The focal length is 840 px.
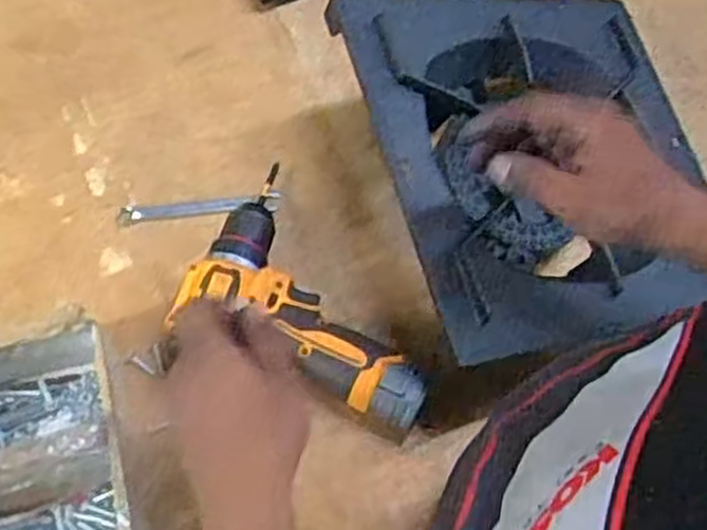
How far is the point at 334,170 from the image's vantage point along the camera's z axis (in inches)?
29.71

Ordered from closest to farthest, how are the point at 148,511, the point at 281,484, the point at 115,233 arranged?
the point at 281,484, the point at 148,511, the point at 115,233

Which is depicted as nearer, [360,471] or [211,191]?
[360,471]

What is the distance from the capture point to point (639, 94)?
0.724m

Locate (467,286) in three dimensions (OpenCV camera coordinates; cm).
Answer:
(7.9, 1.5, 57.7)

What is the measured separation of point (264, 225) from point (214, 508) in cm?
29.9

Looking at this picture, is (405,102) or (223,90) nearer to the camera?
(405,102)

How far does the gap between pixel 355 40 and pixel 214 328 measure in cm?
25.7

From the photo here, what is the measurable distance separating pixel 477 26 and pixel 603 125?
22.4cm

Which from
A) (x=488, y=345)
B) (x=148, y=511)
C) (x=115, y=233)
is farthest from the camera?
(x=115, y=233)

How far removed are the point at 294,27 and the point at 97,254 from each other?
29.4 centimetres

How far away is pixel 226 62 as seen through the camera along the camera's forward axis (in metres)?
0.780

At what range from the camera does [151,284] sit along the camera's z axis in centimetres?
70.2

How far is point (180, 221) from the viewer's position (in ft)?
2.384

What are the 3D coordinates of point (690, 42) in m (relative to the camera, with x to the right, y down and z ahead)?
(0.326, -0.215, 0.809)

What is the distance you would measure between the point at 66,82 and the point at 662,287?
547 mm

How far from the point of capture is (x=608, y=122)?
492 mm

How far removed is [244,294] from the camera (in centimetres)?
65.5

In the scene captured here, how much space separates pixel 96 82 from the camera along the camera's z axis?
30.39 inches

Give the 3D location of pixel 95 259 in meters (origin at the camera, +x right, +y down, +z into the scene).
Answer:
(-0.218, -0.005, 0.713)

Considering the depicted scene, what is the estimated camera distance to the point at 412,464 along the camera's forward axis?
643 millimetres

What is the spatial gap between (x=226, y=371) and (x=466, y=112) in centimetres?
29.2

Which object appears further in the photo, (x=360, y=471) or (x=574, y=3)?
(x=574, y=3)
